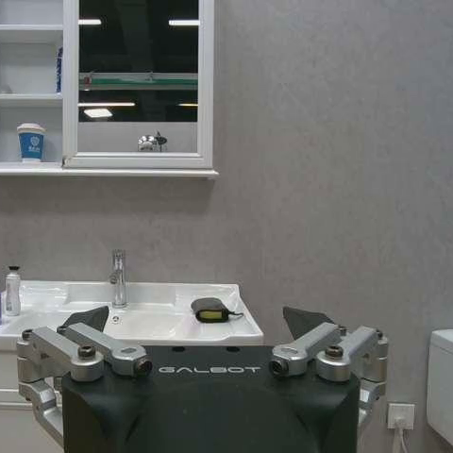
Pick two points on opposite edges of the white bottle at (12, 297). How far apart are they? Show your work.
Actual span ~ 14.9 cm
Edge pixels: (12, 266), (12, 315)
Apparent span = 315 - 266 = 49 px
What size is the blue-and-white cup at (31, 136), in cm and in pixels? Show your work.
Actual span ~ 12.5 cm
Edge pixels: (31, 123), (31, 161)
Apparent span = 161 - 123 = 38 px
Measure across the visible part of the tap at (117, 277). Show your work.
Actual span ~ 19.9 cm
Edge pixels: (116, 249), (119, 308)
Apparent span = sqrt((119 - 116)**2 + (308 - 249)**2) = 59 px
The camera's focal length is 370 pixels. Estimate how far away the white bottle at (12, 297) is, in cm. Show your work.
Depth = focal length * actual span / apparent span = 370 * 14.9 / 49 = 112.5 cm
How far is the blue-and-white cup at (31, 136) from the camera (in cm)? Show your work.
Depth = focal length * actual span / apparent span = 370 * 12.5 / 38 = 121.7 cm
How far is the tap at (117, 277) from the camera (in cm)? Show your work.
Depth = focal length * actual span / apparent span = 370 * 19.9 / 59 = 124.8 cm
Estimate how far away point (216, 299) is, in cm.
118.3
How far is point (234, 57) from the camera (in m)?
1.272
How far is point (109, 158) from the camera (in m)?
1.179
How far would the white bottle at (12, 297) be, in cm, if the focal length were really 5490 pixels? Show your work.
Depth = focal length * actual span / apparent span = 5490 * 14.9 / 49 = 1669.4 cm
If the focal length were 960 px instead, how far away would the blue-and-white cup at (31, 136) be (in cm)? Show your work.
Depth = focal length * actual span / apparent span = 960 * 12.5 / 38 = 315.8 cm
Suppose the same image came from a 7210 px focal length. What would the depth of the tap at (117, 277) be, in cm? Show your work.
Depth = focal length * actual span / apparent span = 7210 * 19.9 / 59 = 2431.8 cm
